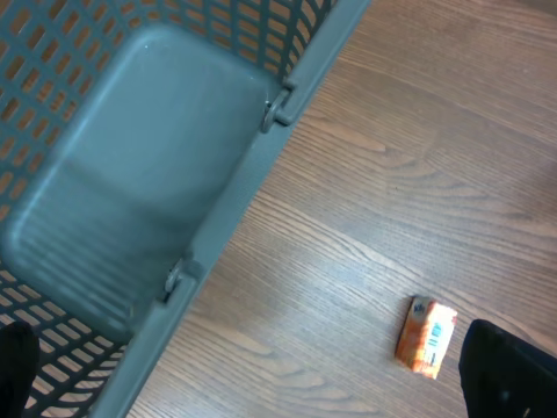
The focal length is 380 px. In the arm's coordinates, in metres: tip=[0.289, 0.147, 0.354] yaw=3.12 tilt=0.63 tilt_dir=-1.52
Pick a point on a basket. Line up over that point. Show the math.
Basket: at (225, 221)
Where the gripper would land: (252, 290)
Error right in the picture: about -0.010 m
Error up in the picture: about 0.044 m
Picture right, in the arm's axes = (cos(yaw), sin(yaw)) = (cos(3.12), sin(3.12)) = (-1.000, 0.022)
Picture up, in the arm's axes = (-sin(yaw), cos(yaw)) = (-0.022, -1.000)
Move = error right * picture right + error up * picture up = -0.010 * (-1.000, 0.022) + 0.044 * (-0.022, -1.000) = (0.009, -0.044) m
Target = tip + move = (0.289, 0.147) + (0.009, -0.044) = (0.298, 0.103) m
Length of the move = sqrt(0.009^2 + (-0.044)^2) = 0.045 m
Lined up before moving (within 0.02 m)? 0.045 >= 0.02, so no
